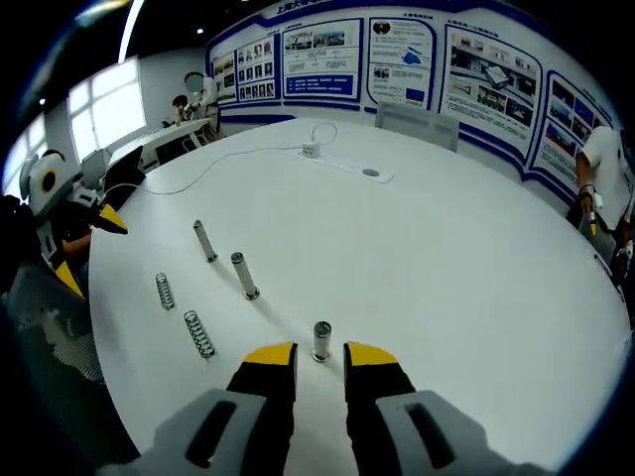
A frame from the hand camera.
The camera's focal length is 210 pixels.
[request] point (405, 290) further from lens than point (484, 178)
(yes/no)
[reply] no
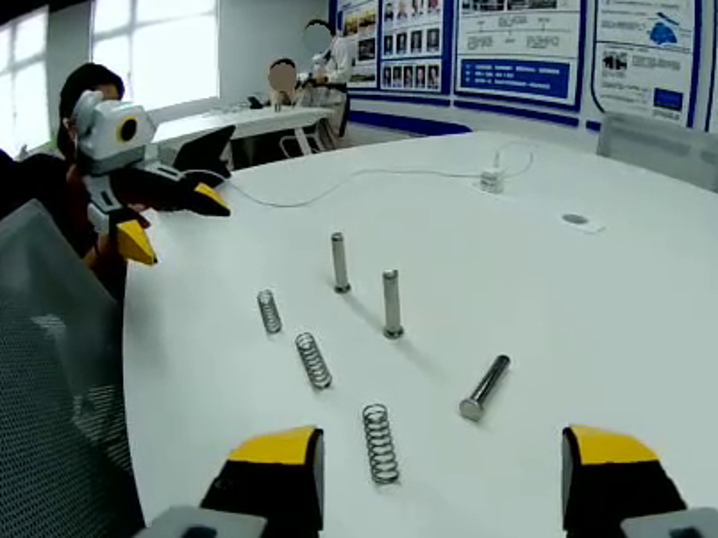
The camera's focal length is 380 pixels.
[request] point (393, 49) further from lens than point (461, 67)
(yes/no)
[reply] yes
